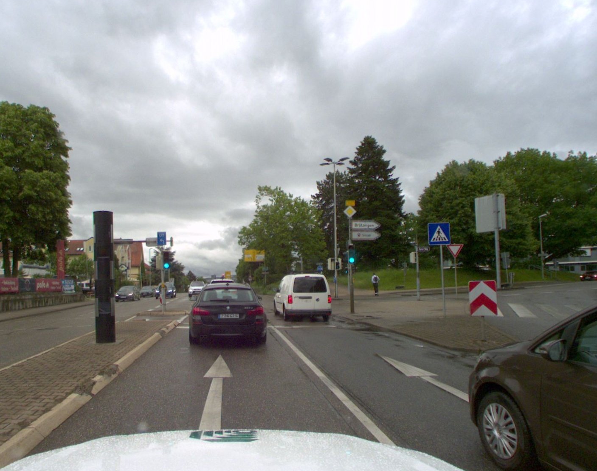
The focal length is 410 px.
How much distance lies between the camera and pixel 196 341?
8483 mm

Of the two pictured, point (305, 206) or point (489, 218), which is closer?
point (489, 218)

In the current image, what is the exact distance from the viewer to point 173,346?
879 cm

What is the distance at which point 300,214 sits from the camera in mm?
51611

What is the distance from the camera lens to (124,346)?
8135 millimetres

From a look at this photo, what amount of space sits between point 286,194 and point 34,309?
37442 millimetres

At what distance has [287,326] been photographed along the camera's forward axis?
541 inches

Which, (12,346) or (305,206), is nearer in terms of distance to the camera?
(12,346)

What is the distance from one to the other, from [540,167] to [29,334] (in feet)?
238

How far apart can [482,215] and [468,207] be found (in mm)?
12481

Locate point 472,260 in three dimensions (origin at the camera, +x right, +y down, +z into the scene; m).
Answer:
(20.55, 3.29, 55.76)

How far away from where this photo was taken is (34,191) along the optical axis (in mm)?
31907

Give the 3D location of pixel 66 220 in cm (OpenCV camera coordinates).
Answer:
(-2162, -155, 3516)

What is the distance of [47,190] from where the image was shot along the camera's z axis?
102 feet

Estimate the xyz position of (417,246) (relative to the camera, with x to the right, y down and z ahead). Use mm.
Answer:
(6446, 715, 25227)

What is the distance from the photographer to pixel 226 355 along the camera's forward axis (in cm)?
805

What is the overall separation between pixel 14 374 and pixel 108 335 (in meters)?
3.34

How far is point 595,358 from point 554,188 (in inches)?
2766

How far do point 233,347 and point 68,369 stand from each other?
383 cm

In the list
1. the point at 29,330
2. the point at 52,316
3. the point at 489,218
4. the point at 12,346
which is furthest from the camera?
the point at 489,218

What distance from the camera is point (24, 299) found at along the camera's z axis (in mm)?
23495

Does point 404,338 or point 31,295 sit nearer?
point 404,338

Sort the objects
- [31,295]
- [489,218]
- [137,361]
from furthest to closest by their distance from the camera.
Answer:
[489,218], [31,295], [137,361]
